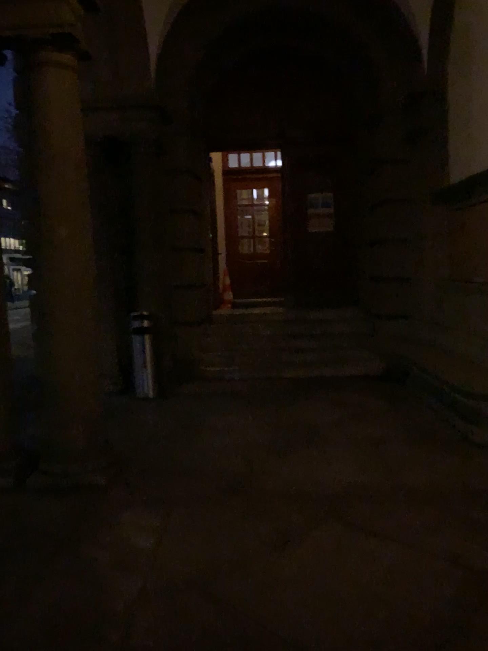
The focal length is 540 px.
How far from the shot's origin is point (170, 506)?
3.43 metres

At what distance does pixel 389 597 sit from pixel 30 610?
159cm

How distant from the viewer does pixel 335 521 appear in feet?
10.3

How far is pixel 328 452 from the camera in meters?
4.24

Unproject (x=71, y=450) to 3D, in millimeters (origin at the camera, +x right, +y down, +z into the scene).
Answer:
(-1232, 944, 3896)

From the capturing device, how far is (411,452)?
4.14 meters

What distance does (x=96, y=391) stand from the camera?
4031 mm

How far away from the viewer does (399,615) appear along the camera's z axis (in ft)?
7.48

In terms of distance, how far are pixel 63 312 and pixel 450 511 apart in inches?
109

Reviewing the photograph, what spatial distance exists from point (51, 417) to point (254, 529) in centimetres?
172

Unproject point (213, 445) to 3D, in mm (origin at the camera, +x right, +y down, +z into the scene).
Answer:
(-247, 1060, 4551)

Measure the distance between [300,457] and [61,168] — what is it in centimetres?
272

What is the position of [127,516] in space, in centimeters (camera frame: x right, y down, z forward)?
(-70, 120, 330)

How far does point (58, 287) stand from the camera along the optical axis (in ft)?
12.3

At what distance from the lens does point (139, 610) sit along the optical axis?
239 centimetres

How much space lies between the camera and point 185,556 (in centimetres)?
282

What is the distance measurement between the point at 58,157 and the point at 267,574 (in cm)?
289
